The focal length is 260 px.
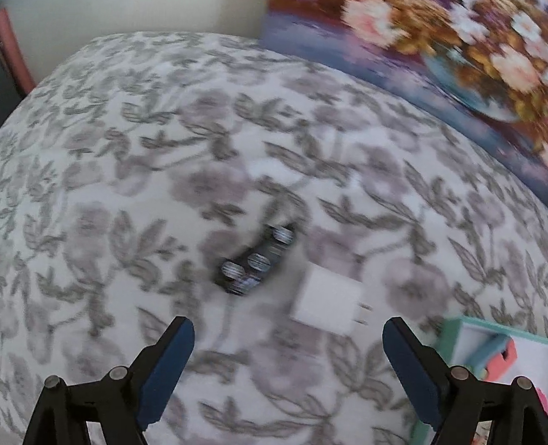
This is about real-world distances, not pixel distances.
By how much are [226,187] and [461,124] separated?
1.096ft

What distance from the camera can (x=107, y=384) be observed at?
0.188 feet

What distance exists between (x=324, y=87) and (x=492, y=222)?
270mm

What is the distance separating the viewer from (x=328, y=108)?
27.9cm

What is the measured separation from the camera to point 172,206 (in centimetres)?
21.5

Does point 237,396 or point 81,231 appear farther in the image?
point 81,231

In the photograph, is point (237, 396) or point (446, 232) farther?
point (446, 232)

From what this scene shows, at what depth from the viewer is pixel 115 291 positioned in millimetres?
181

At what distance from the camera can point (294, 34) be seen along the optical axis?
11.87 inches

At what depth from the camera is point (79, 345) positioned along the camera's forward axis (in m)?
0.158

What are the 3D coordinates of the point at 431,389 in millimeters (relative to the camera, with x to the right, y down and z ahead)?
(49, 51, 57)

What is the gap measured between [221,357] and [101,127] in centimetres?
30.0

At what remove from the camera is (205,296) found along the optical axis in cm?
18.5

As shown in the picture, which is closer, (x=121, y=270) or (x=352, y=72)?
(x=121, y=270)

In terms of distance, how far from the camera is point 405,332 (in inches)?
3.43

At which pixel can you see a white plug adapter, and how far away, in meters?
[327,299], 0.165 meters

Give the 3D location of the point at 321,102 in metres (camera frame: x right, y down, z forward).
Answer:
(0.055, -0.145, 0.283)
